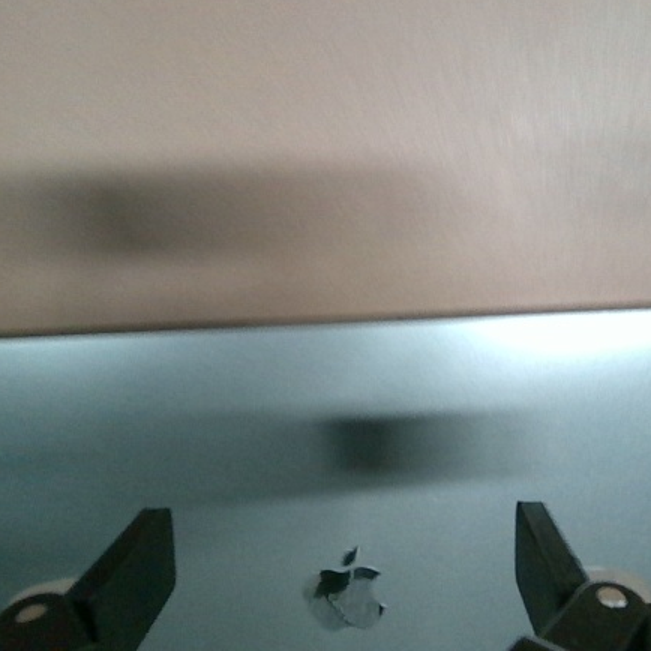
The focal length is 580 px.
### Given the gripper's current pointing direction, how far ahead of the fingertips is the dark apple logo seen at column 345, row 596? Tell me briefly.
2.4 inches along the approach axis.

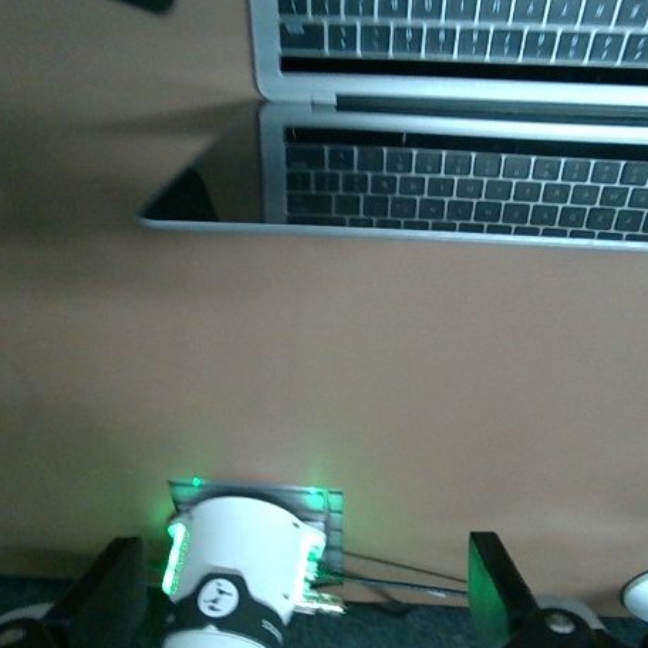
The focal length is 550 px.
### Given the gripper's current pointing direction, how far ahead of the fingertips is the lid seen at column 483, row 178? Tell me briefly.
6.1 inches along the approach axis.

